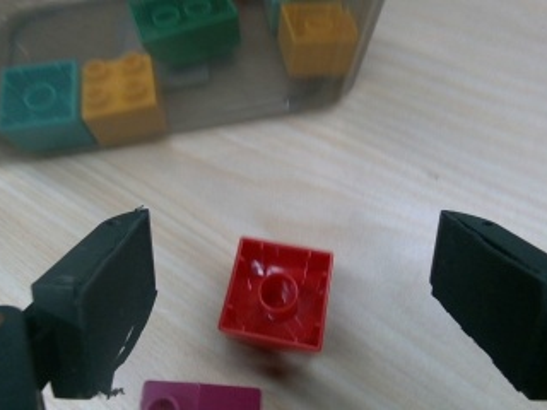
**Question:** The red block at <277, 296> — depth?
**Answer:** The camera is 126 millimeters from the red block at <277, 296>.

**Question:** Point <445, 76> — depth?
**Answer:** The camera is 193 millimeters from point <445, 76>.

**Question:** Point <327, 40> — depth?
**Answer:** The camera is 149 millimeters from point <327, 40>.

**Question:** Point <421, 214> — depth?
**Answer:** The camera is 156 millimeters from point <421, 214>.

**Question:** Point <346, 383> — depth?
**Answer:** The camera is 126 millimeters from point <346, 383>.

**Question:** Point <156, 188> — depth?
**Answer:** The camera is 164 millimeters from point <156, 188>.

